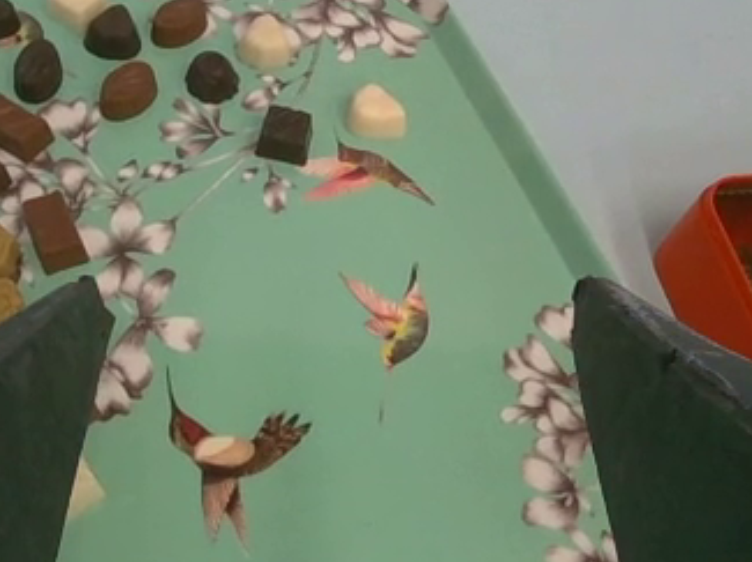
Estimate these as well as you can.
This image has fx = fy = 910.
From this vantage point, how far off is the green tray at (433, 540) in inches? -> about 14.5 inches
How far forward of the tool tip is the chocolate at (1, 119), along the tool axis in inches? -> about 9.1 inches
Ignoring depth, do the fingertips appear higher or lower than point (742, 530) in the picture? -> higher
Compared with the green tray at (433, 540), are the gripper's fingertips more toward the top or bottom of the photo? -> top
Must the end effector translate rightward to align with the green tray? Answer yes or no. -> yes
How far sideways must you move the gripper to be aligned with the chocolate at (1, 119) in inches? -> 6.6 inches left
